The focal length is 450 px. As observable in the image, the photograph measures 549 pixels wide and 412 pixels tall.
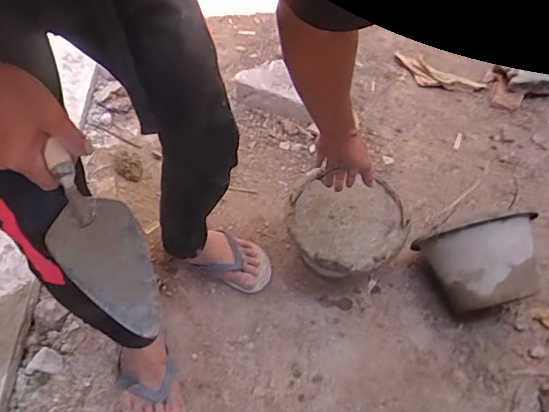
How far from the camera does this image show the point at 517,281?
0.96m

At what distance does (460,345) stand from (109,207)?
0.81 m

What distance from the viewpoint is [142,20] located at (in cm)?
54.0

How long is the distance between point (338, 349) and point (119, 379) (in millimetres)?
445

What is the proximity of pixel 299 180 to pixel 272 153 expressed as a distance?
13.1cm

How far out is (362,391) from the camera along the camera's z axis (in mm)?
890

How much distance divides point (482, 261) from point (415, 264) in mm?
187

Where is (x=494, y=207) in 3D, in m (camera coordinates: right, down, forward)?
(0.569, 0.004, 1.166)

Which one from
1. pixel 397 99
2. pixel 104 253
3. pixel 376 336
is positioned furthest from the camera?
pixel 397 99

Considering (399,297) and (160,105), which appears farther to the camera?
(399,297)

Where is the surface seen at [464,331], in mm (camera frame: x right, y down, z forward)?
(426, 282, 1012)

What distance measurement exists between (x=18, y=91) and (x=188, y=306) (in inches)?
26.06

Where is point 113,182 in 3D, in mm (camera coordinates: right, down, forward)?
(-413, -61, 1155)

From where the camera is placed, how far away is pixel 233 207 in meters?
1.15

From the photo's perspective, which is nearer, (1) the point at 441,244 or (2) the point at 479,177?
(1) the point at 441,244

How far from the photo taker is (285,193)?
115.1cm

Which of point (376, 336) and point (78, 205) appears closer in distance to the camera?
point (78, 205)

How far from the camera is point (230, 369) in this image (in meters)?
0.90

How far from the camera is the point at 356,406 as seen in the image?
2.856ft

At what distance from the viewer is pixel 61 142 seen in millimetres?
457

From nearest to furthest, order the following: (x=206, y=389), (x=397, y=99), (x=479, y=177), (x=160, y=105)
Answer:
(x=160, y=105)
(x=206, y=389)
(x=479, y=177)
(x=397, y=99)

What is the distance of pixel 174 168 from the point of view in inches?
24.25

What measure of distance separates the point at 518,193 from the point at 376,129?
0.42m
